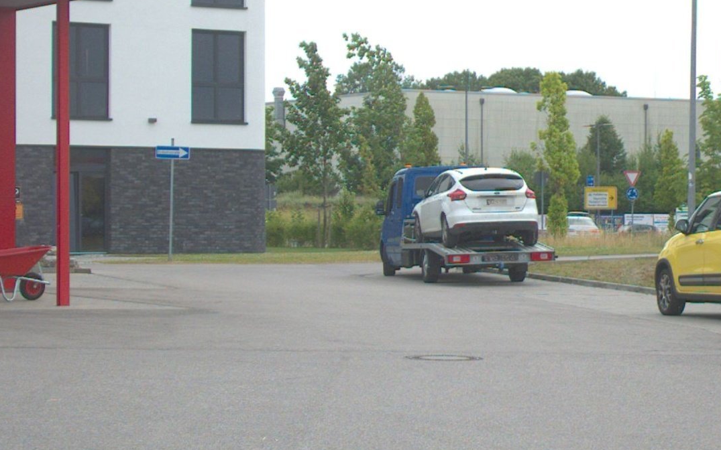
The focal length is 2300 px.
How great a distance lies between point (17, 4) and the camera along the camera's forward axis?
106 ft

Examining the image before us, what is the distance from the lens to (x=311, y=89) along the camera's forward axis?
73.7 metres

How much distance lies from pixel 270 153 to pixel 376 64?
5522 millimetres

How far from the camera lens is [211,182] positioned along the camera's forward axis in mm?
63003

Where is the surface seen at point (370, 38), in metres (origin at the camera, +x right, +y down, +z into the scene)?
(0.30, -5.49, 67.99)

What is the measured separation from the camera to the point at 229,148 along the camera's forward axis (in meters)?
63.2

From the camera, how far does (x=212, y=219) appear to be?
2484 inches

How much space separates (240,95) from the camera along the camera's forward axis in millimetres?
63665

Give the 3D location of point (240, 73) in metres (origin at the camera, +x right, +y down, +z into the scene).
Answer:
(-3.31, -4.15, 63.70)

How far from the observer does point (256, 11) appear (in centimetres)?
6380

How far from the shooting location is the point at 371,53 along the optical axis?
223 ft

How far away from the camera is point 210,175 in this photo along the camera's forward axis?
6299 cm

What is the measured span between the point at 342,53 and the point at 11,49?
41.8 m

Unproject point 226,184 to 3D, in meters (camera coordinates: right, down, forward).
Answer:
(-3.68, -1.10, 63.30)
